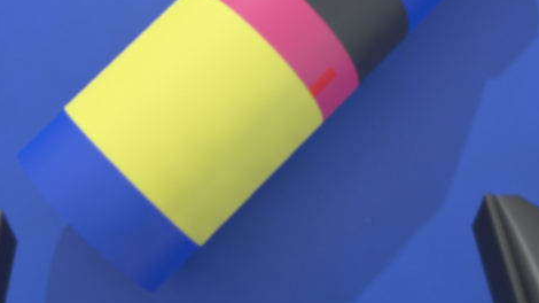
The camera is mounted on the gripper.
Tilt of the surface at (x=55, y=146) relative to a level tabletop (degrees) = 31
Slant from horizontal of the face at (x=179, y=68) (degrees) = 10
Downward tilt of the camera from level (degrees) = 79
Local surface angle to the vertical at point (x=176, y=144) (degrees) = 70
